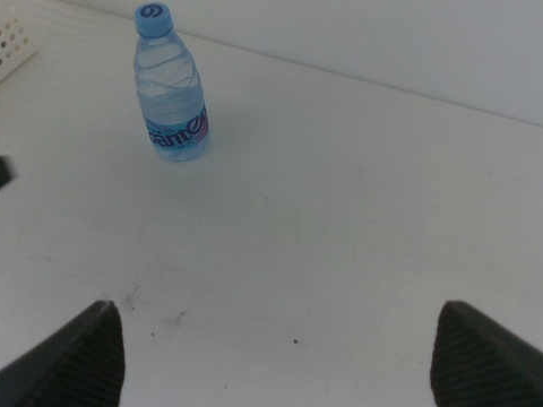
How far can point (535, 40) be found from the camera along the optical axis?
531 mm

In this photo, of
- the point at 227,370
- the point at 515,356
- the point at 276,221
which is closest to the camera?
the point at 515,356

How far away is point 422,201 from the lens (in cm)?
53.1

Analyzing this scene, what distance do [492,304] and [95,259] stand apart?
36.4 cm

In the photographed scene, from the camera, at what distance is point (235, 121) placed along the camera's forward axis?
0.60 metres

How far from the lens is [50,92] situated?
62.6 centimetres

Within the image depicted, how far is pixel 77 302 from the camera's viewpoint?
1.488 ft

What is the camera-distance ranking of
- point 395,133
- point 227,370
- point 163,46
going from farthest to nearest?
point 395,133
point 163,46
point 227,370

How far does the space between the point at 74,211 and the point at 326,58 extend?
1.163 ft

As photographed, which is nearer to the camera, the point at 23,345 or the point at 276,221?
the point at 23,345

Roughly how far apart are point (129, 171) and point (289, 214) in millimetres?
181

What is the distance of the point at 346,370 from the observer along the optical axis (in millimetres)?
423

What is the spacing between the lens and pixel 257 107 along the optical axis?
61.3 cm

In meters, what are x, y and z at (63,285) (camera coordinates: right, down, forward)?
(-0.192, 0.076, 0.463)

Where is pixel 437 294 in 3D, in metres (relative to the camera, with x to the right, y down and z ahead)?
(0.148, 0.082, 0.468)

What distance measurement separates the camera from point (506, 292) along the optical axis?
470 millimetres

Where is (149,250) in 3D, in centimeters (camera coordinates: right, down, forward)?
(-11.8, 4.5, 48.9)

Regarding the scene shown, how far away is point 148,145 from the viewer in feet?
1.88

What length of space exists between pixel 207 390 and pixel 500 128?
1.417ft

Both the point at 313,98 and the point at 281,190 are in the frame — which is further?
the point at 313,98

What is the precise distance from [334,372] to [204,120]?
0.28 meters

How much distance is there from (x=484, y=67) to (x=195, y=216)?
353 mm

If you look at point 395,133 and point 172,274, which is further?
point 395,133
